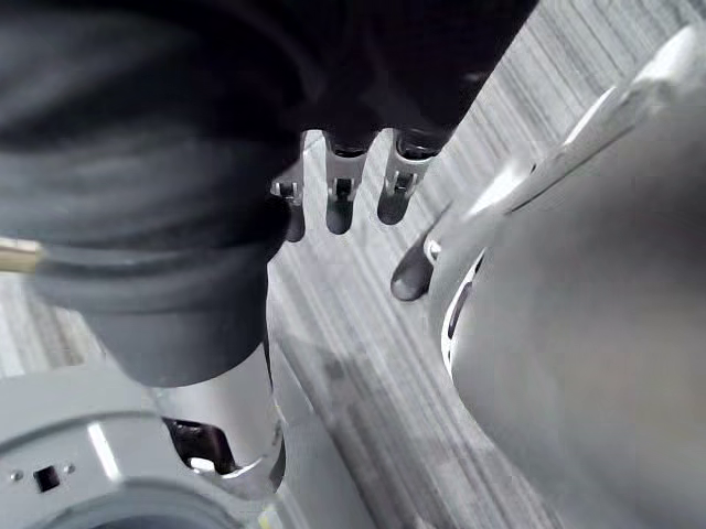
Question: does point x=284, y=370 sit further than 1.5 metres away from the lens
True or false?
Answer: false

